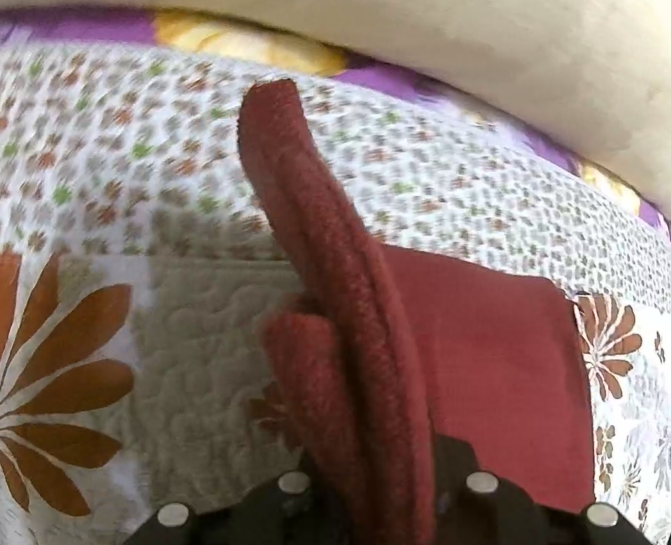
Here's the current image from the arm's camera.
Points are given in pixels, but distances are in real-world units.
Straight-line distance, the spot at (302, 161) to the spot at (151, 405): 18.6 cm.
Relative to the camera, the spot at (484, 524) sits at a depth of 6.6 cm.
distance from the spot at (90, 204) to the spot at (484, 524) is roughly 25.4 cm
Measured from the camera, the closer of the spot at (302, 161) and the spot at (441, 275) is the spot at (302, 161).
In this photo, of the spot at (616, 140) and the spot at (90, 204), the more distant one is the spot at (616, 140).
